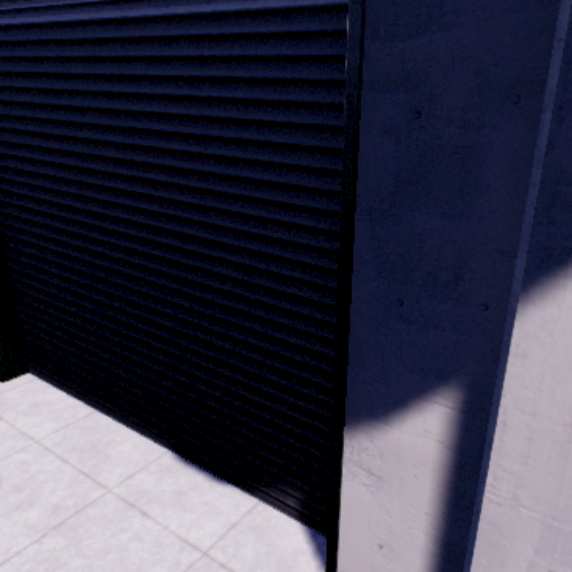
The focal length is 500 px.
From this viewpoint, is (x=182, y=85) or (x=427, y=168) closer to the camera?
(x=427, y=168)

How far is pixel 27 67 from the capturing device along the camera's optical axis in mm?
5057

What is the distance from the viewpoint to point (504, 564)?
271 centimetres

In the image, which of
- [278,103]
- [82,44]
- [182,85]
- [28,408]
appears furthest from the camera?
[28,408]

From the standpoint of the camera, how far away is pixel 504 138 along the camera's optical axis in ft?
7.50

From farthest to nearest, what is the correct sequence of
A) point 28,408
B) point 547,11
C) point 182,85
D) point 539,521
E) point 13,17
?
point 28,408 > point 13,17 > point 182,85 > point 539,521 > point 547,11

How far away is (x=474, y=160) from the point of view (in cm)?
240

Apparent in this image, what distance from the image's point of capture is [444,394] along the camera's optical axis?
2881 millimetres

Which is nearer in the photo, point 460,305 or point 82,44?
point 460,305

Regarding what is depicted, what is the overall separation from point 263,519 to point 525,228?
11.8 ft

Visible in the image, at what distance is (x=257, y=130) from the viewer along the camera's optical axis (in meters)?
3.56

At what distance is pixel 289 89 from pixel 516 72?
1.55 m

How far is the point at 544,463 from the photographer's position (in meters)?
2.39

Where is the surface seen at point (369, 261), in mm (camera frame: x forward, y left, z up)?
(2948, -514, 146)

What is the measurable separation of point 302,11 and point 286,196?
1.16 meters

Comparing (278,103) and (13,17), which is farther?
(13,17)

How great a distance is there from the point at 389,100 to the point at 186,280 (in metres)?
2.55

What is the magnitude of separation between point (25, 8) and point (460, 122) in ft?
14.5

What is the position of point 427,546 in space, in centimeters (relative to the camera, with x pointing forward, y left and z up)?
(329, -97, -176)

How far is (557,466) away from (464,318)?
34.0 inches

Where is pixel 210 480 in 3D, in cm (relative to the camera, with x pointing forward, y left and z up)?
(504, 71, -191)

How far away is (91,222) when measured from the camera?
5.15 metres

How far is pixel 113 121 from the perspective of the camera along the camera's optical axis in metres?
4.50
